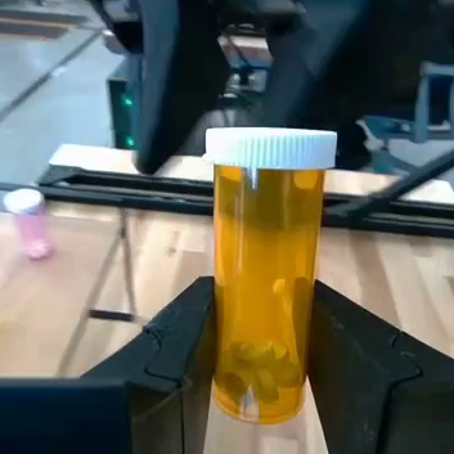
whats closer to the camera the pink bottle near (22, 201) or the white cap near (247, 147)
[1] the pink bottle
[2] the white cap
2
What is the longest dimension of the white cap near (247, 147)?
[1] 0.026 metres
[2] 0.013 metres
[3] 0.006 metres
1
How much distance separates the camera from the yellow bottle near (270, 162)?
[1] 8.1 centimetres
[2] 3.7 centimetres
1
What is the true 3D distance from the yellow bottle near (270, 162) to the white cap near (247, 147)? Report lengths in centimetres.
0.5 centimetres
